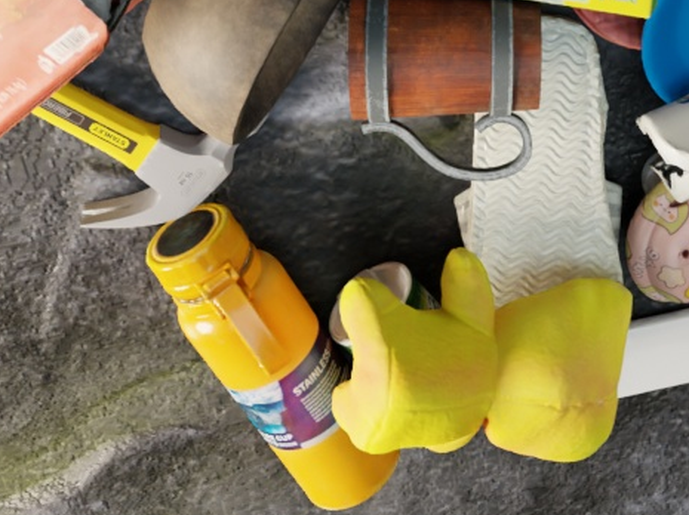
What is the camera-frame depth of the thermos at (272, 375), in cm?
90.1
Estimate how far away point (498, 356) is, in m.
0.814
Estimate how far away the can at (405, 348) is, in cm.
93.1
